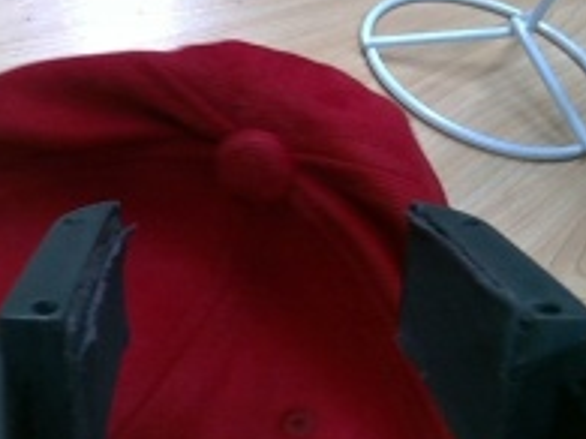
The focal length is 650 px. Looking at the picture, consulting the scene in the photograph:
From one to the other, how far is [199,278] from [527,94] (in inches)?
9.39

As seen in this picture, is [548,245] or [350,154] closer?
[350,154]

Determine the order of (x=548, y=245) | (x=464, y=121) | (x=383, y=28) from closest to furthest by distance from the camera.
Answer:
(x=548, y=245) → (x=464, y=121) → (x=383, y=28)

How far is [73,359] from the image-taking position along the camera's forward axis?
0.233ft

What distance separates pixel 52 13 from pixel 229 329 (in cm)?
20.5

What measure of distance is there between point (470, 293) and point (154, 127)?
118 millimetres

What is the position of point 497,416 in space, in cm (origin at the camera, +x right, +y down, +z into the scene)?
(2.4, 2.3, 8.1)

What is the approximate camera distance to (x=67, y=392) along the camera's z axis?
71mm

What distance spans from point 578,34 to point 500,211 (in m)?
0.179

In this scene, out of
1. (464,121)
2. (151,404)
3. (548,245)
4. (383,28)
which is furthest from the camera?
(383,28)

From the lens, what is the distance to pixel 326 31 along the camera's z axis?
1.160 feet

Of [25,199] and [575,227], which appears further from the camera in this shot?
[575,227]

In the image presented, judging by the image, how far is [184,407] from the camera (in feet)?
0.568

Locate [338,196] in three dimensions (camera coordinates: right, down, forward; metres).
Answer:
(0.011, -0.006, 0.179)

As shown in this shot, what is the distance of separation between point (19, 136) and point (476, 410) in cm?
14.5

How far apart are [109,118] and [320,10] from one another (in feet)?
0.708

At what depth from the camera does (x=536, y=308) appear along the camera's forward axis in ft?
0.257

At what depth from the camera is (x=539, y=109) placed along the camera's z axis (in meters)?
0.353

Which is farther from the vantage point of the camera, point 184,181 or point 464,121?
point 464,121

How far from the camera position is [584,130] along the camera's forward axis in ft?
1.110

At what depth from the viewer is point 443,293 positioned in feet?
0.312

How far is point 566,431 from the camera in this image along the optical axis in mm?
80

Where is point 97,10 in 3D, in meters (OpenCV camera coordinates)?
(-0.099, -0.106, 0.319)
